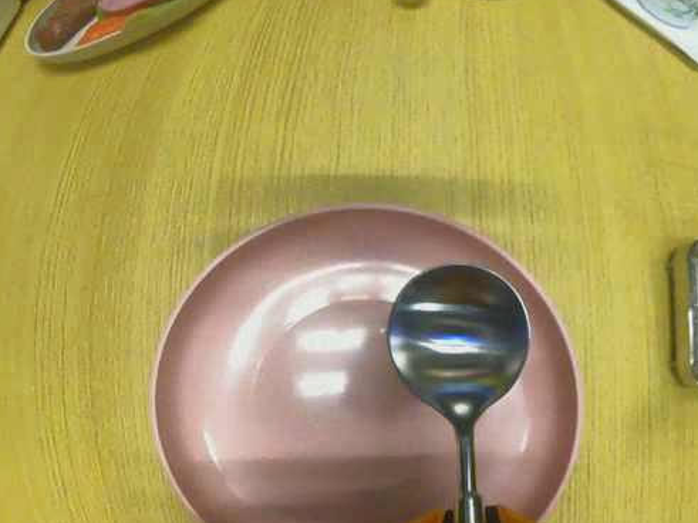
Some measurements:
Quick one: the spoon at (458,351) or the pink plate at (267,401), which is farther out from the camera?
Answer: pink plate
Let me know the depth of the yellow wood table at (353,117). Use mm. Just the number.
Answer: 273
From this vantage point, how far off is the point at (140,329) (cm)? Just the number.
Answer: 23.5
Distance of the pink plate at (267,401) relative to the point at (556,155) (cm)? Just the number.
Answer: 23.3
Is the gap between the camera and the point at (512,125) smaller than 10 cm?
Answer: no
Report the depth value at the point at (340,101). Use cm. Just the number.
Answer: 27.7
